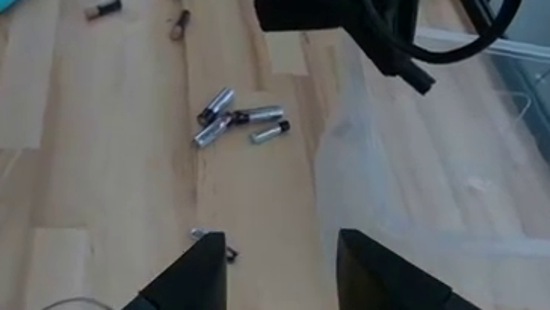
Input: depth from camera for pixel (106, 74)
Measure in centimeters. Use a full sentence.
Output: The distance between the lens and pixel (106, 74) is 48.5 centimeters.
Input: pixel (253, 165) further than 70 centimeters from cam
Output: No.
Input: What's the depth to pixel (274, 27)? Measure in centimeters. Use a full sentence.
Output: In camera coordinates, pixel (274, 27) has a depth of 29.6 centimeters.
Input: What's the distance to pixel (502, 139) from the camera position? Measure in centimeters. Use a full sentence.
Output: Pixel (502, 139) sits 57.0 centimeters from the camera.
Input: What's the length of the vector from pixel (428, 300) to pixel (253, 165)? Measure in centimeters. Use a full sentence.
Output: The distance from pixel (428, 300) to pixel (253, 165) is 39.5 centimeters.
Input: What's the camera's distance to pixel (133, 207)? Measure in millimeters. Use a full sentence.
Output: Pixel (133, 207) has a depth from the camera of 411 millimeters.
